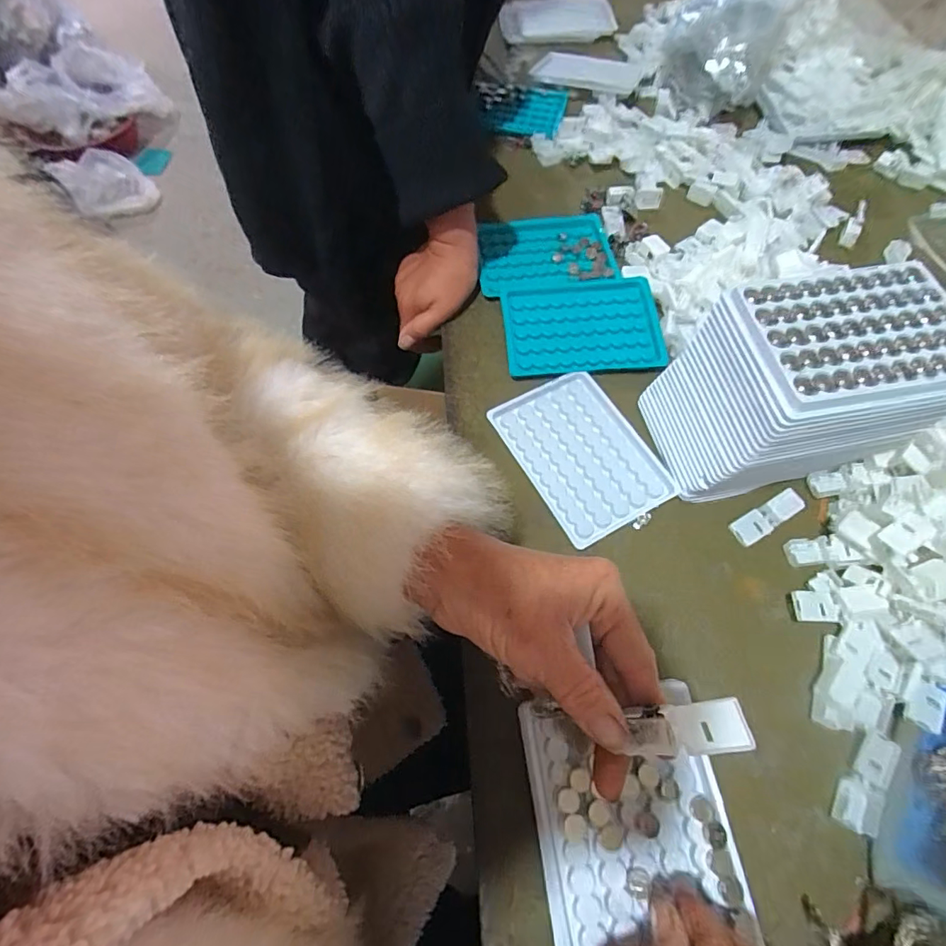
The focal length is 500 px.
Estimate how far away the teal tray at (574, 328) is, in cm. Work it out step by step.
Edges: (505, 339), (659, 321)
Physical span ≈ 13.7 cm
Span in the image = √((659 - 505)² + (339 - 321)²) = 155 px
Distance from the camera = focal length · physical span / span in the image = 500 · 13.7 / 155 = 44.2 cm
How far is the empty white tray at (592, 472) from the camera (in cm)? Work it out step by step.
Edges: (538, 387), (631, 525)
Physical span ≈ 12.8 cm
Span in the image = √((631 - 538)² + (525 - 387)²) = 166 px
Distance from the camera = focal length · physical span / span in the image = 500 · 12.8 / 166 = 38.6 cm
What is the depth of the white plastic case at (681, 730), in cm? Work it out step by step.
Edges: (624, 751), (753, 736)
Physical span ≈ 5.6 cm
Span in the image = √((753 - 624)² + (751 - 736)²) = 130 px
Distance from the camera = focal length · physical span / span in the image = 500 · 5.6 / 130 = 21.5 cm
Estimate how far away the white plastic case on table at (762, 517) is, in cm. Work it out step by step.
Edges: (735, 538), (801, 497)
Physical span ≈ 5.7 cm
Span in the image = √((801 - 735)² + (538 - 497)²) = 78 px
Distance from the camera = focal length · physical span / span in the image = 500 · 5.7 / 78 = 36.5 cm
